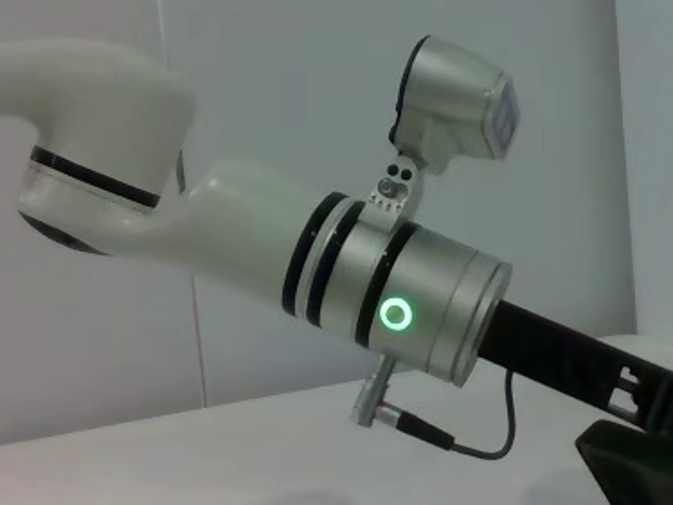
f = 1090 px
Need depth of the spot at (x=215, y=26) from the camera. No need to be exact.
roughly 81 cm
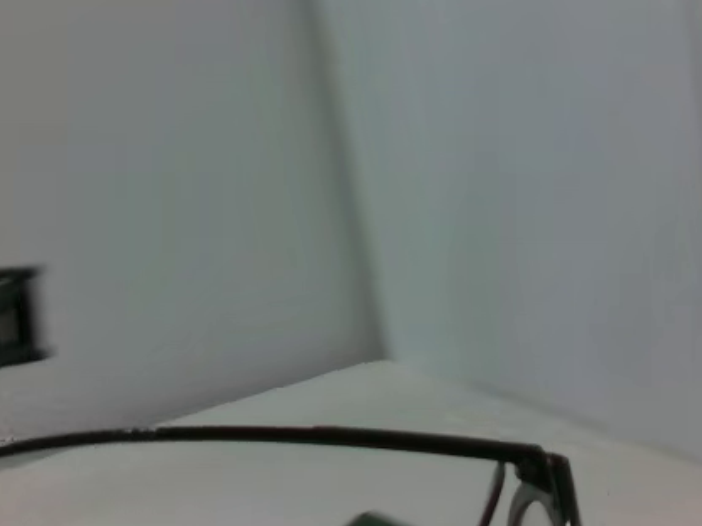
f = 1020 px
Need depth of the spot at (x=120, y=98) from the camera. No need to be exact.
roughly 80 cm
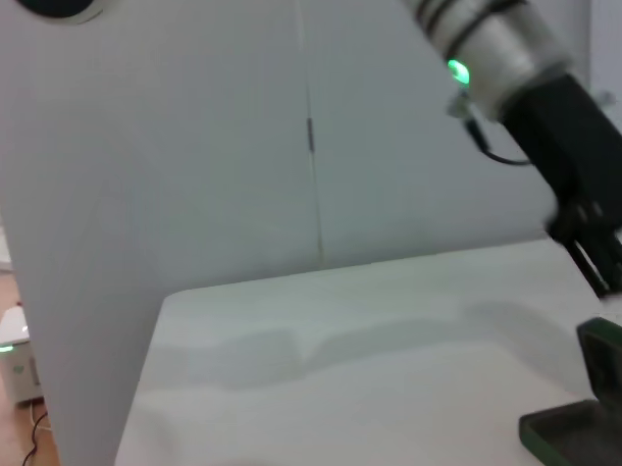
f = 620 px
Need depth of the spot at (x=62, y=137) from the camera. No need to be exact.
roughly 74 cm
